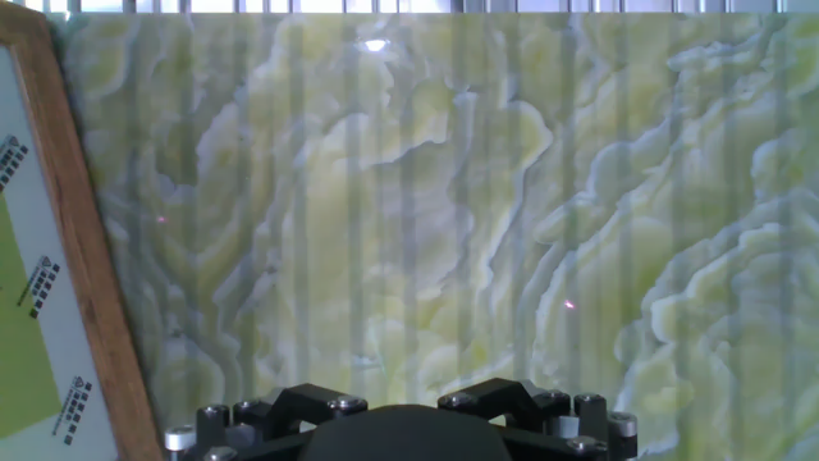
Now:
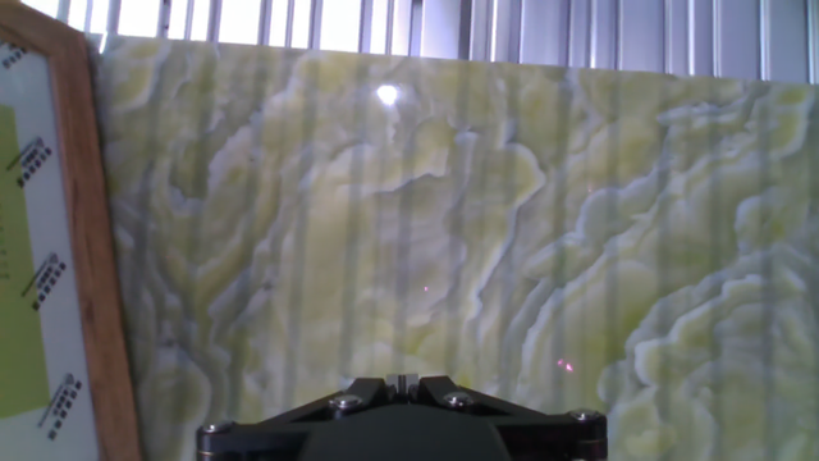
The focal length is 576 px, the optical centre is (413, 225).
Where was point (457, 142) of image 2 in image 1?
[457, 105]
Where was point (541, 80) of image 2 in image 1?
[542, 29]
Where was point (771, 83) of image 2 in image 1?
[788, 15]
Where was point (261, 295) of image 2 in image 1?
[266, 279]
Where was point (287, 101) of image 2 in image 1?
[271, 73]
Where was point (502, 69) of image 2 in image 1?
[499, 21]
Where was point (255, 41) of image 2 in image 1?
[230, 9]
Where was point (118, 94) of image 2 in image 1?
[90, 78]
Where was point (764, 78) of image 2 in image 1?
[780, 10]
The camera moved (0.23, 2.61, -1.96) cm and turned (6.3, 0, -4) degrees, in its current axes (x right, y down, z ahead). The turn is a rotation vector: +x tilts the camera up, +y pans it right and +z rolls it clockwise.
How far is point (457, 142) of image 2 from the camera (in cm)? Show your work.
Match in image 1: (457, 105)
Lens distortion: small
With the camera's turn undone = (457, 105) rotated by (-6.3, 0, 4) degrees = (462, 173)
Disparity in y = 173 - 142 = 31 px
Pixels from centre = 173 - 225 = -52 px
Depth = (focal length · move down - pixels from centre · move ahead) / disparity = (576 · 2.61 - (-52) · (-1.96)) / 31 = (1503.36 - 101.92) / 31 = 1401.44 / 31 = 45.2 cm
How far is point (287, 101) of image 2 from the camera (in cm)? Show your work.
Match in image 1: (271, 73)
Lens distortion: small
With the camera's turn undone = (271, 73) rotated by (-6.3, 0, 4) degrees = (283, 130)
Disparity in y = 130 - 101 = 29 px
Pixels from centre = 130 - 225 = -95 px
Depth = (focal length · move down - pixels from centre · move ahead) / disparity = (576 · 2.61 - (-95) · (-1.96)) / 29 = (1503.36 - 186.2) / 29 = 1317.16 / 29 = 45.4 cm
